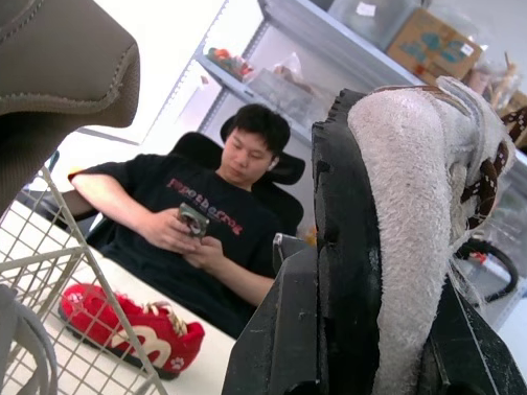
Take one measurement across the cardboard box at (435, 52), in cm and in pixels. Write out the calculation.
Real span: about 25.7 cm
Edge pixels: (402, 29), (465, 73)
Span in the image = sqrt((465 - 402)^2 + (73 - 29)^2) = 77 px
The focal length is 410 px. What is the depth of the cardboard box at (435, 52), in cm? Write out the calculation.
Depth = focal length * real span / span in the image = 410 * 25.7 / 77 = 136.8 cm
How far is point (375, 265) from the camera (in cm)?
6.2
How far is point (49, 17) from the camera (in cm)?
11.7
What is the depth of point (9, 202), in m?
0.149
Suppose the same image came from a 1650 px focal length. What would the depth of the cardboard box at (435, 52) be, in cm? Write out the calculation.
Depth = focal length * real span / span in the image = 1650 * 25.7 / 77 = 550.7 cm
